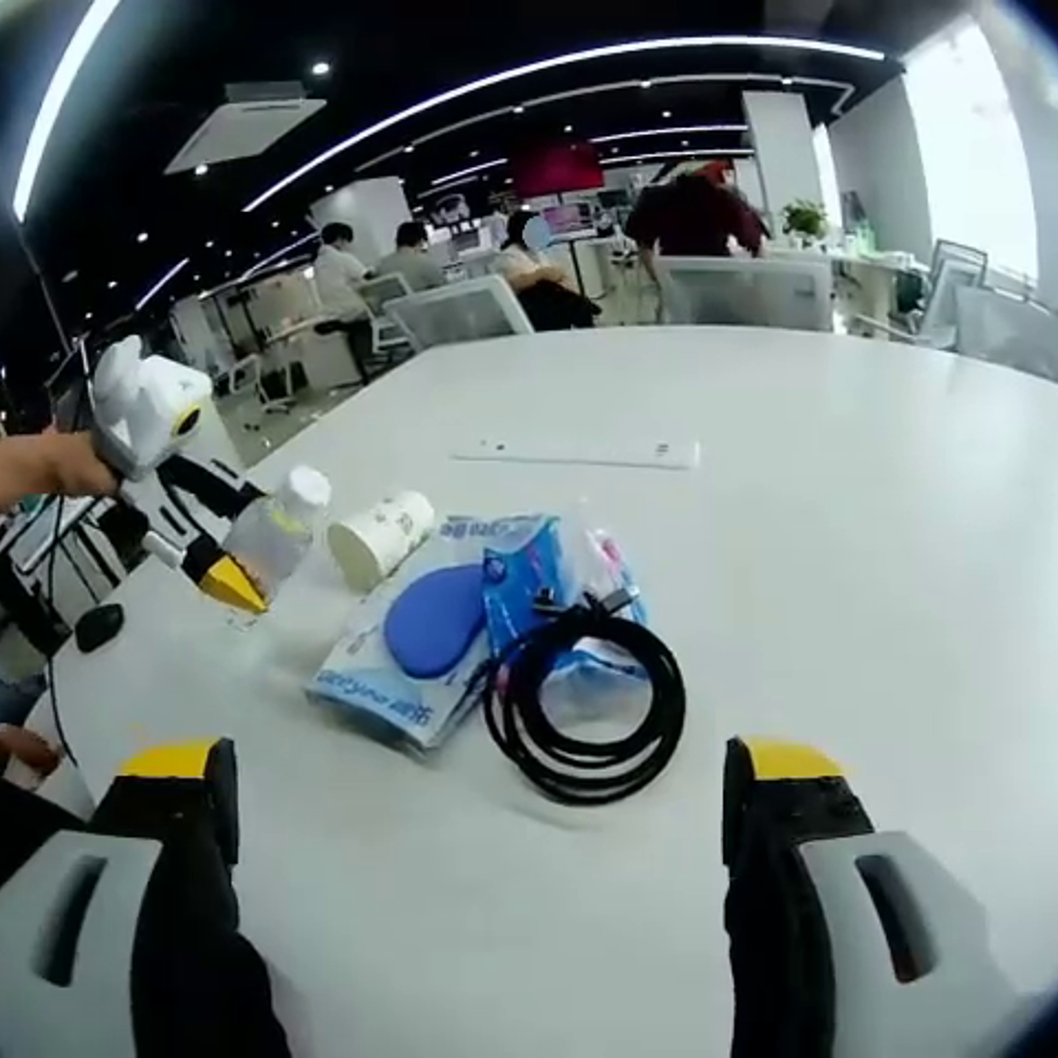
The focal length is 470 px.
What's the real length of the paper cup, longest dimension (mm)? Just the number.
=> 100
Test: the paper cup width greater than 100 mm?
=> No.
Which one is more in the foreground, the black mouse or the bottle?
=> bottle
What is the depth value of the paper cup (mm)? Just the number.
=> 403
what's the real distance the bottle seen at x=270, y=538 to the black mouse seen at x=100, y=622
Measure in mm. Just the number.
=> 451
